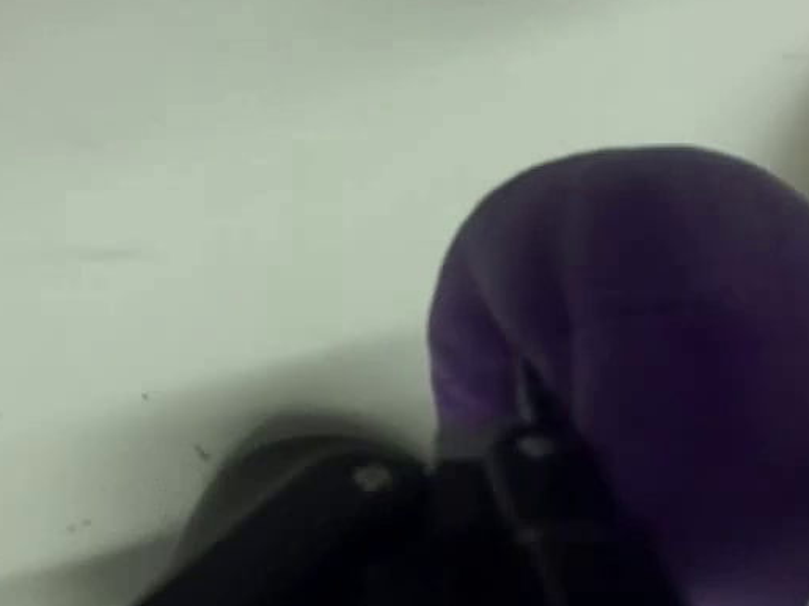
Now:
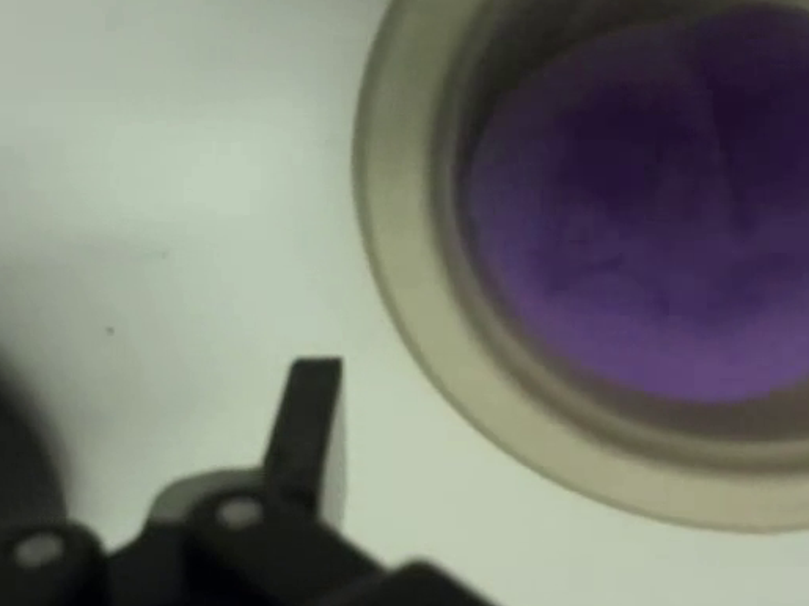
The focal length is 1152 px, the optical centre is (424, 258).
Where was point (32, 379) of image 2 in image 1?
hidden
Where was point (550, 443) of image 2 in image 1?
out of view
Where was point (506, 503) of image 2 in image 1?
out of view
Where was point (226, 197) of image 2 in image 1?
hidden
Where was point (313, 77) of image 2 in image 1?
hidden
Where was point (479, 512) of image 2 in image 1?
hidden
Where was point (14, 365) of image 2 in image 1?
hidden
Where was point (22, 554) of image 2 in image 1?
on the gripper
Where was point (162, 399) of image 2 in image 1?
hidden
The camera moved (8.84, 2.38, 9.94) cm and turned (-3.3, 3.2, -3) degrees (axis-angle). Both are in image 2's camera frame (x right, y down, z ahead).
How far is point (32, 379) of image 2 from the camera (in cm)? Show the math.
In image 1: hidden, so can't triangulate
Estimated depth ~ 29.1 cm
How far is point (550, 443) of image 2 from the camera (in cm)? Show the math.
In image 1: out of view, so can't triangulate
Estimated depth ~ 22.8 cm
